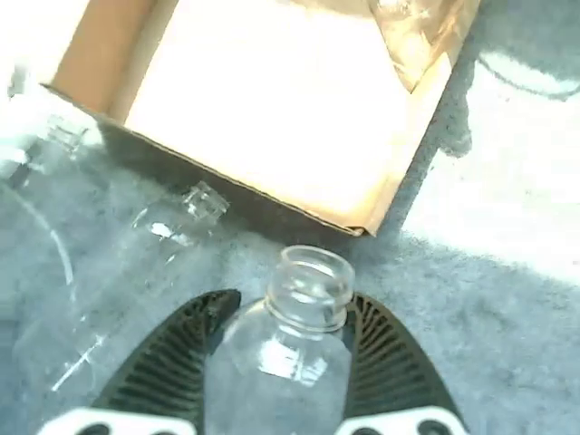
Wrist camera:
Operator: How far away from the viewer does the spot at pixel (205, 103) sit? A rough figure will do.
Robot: 21 cm
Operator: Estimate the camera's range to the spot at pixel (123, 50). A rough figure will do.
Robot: 20 cm
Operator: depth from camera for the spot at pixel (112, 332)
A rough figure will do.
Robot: 21 cm
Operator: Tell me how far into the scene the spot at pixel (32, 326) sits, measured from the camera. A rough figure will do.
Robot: 21 cm
